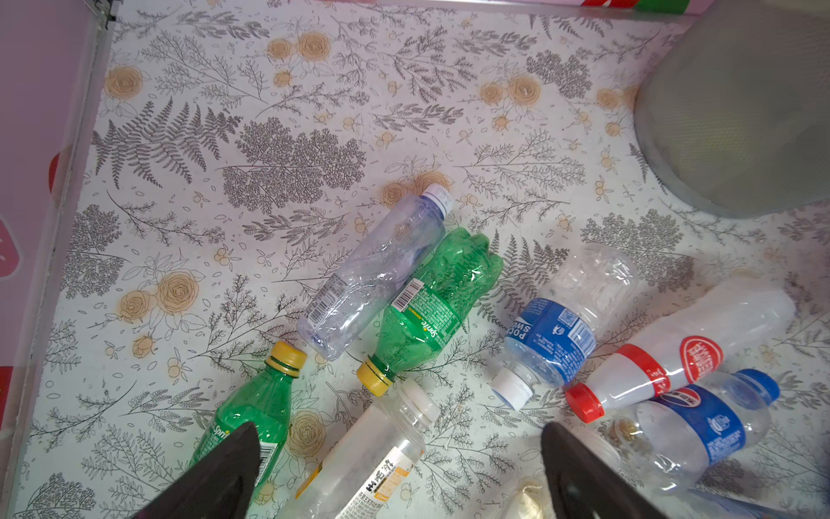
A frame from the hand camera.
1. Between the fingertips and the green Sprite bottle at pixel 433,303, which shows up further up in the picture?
The green Sprite bottle at pixel 433,303.
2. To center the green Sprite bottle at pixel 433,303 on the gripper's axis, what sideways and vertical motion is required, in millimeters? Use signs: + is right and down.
+28, +43
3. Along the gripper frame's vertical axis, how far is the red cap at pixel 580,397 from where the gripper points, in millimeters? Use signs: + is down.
+132
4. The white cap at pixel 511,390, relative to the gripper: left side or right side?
right
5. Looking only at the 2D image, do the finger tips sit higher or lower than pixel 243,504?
Higher.
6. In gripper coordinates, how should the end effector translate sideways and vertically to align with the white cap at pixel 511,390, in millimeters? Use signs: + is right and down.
+96, +108
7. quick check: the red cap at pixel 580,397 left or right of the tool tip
right
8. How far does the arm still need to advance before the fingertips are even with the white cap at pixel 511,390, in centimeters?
11.8
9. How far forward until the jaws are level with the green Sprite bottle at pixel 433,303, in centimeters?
14.4
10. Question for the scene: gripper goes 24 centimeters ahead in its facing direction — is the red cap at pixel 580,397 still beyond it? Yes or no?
No.
